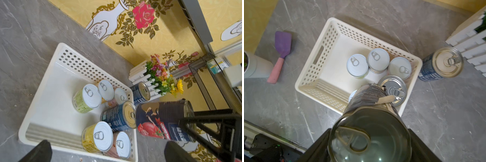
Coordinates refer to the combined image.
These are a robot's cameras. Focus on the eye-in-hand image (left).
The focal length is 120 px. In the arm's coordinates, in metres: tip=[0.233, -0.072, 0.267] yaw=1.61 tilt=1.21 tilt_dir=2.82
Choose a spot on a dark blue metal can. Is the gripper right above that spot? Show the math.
Dark blue metal can: at (119, 116)
Where the gripper would land: (21, 160)
Gap right in the image ≈ 0.215 m
Gap up in the image ≈ 0.111 m
Image right, in the arm's axes = (cos(yaw), sin(yaw)) = (cos(1.61), sin(1.61)) = (-0.039, 0.999)
Image up, in the arm's axes = (-sin(yaw), cos(yaw)) = (-0.999, -0.039)
Move = gap right × image right + gap up × image up = 0.215 × (-0.039, 0.999) + 0.111 × (-0.999, -0.039) = (-0.119, 0.210) m
Target = tip + move = (0.233, -0.072) + (-0.119, 0.210) = (0.114, 0.138) m
Length of the move = √((-0.119)² + 0.210²) = 0.241 m
Lined up (within 0.02 m)? 0.241 ≥ 0.02, so no
